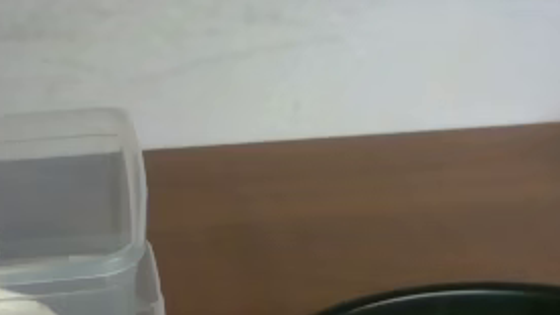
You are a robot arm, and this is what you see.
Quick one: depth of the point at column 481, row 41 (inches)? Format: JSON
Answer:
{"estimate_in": 25.7}
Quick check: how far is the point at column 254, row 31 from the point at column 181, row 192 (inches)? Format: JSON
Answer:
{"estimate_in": 6.3}
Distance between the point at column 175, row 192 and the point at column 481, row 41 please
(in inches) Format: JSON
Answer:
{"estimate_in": 12.2}
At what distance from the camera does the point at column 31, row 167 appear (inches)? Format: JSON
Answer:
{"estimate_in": 16.7}
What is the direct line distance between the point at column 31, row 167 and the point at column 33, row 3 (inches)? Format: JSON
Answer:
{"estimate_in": 7.6}
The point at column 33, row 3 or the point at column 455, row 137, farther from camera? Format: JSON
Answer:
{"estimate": "point at column 455, row 137"}
